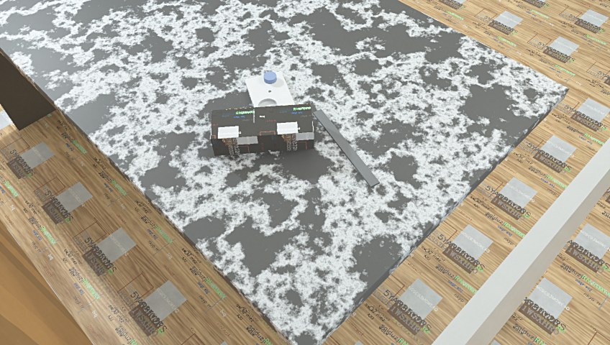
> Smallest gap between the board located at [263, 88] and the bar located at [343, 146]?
Around 0.03 m.
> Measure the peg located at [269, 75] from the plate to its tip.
Around 0.01 m.
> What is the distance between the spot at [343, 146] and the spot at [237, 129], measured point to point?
Around 0.20 m.
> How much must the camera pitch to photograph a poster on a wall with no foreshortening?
Around 52°.
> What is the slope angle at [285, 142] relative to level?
Around 90°.
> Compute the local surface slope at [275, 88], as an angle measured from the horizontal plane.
Around 0°.
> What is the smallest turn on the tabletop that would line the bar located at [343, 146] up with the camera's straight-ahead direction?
Around 27°.
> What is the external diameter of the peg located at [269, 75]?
Around 0.03 m.
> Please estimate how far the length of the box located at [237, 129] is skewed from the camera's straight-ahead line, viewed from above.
Around 88°.
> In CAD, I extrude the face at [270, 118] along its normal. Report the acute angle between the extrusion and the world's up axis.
Around 0°.
